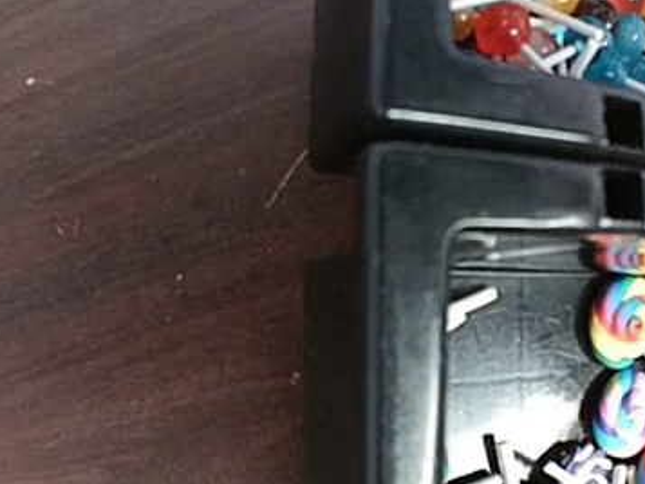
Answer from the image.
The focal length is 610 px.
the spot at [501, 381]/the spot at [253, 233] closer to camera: the spot at [501, 381]
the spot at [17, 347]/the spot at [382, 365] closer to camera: the spot at [382, 365]
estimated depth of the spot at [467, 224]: 7 centimeters
